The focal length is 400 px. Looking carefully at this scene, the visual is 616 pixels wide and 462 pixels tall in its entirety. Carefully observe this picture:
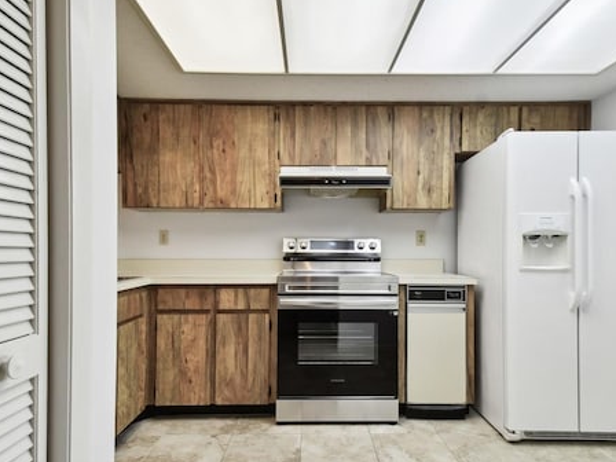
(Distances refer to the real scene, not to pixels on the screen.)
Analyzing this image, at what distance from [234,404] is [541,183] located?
236 centimetres

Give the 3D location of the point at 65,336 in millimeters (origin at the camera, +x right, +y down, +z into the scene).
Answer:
(-549, 240, 909)

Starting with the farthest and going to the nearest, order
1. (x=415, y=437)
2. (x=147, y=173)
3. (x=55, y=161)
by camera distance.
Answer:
(x=147, y=173) → (x=415, y=437) → (x=55, y=161)

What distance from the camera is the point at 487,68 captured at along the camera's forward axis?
2.36 metres

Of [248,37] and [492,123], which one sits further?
[492,123]

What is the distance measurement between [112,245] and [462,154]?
9.02ft

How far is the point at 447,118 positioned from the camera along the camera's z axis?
3029 millimetres

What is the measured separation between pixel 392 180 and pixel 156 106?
182 centimetres

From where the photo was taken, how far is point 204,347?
268 centimetres

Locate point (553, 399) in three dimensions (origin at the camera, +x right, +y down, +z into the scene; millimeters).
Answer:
(1407, 966, 2224)

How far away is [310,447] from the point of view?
87.5 inches

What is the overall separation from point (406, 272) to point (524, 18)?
189cm

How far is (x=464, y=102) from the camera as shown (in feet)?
9.88

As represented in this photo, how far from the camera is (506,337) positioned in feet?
7.56

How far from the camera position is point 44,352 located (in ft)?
2.91

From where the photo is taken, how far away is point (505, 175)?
238 cm

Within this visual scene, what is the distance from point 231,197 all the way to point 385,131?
1.25 meters

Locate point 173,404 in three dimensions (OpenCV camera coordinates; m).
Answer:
(-0.89, 1.17, 2.64)

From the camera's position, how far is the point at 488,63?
7.58ft

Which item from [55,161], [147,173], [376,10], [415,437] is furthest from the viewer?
[147,173]

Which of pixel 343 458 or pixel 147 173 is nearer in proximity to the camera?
pixel 343 458

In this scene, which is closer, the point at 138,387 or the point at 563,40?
the point at 563,40

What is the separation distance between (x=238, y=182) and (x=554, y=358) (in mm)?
2346
